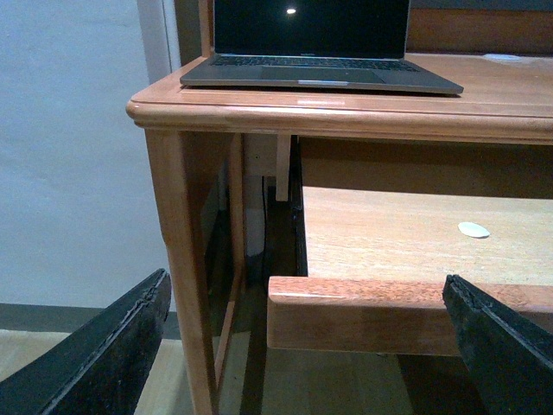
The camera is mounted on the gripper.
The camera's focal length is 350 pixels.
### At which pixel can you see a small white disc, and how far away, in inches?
(x=473, y=230), 11.4 inches

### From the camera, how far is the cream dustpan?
No cream dustpan in view, so I can't say.

